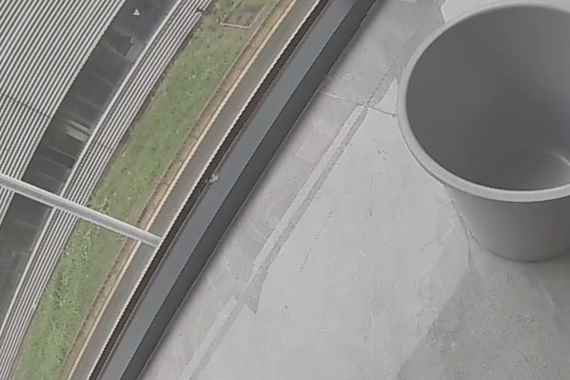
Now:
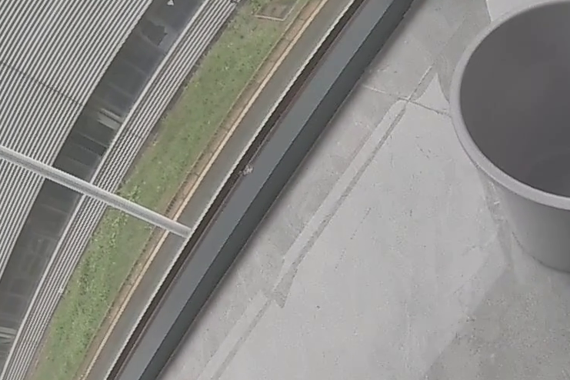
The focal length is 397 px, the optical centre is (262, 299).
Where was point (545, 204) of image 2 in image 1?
[487, 197]
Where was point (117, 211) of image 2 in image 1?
[88, 223]
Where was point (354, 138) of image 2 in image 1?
[314, 143]
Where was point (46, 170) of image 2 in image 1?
[16, 184]
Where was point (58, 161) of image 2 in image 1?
[27, 175]
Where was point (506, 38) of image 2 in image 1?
[447, 44]
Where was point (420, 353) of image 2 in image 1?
[385, 346]
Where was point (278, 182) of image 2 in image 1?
[243, 189]
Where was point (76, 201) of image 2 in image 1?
[46, 214]
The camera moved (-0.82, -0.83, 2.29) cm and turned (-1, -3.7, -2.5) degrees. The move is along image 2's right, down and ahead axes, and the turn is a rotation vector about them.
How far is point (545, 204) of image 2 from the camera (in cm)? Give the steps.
In image 1: (487, 197)
Lens distortion: too large to triangulate
Depth ≈ 24.9 cm
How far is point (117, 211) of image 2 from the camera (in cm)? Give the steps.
In image 1: (88, 223)
Lens distortion: too large to triangulate
Depth ≈ 63.1 cm
